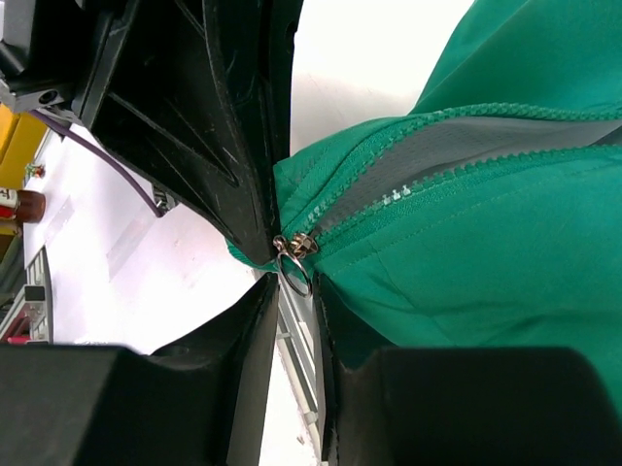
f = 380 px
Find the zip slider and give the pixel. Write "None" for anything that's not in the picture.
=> (299, 243)
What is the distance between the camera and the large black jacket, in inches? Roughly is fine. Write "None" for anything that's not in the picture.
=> None
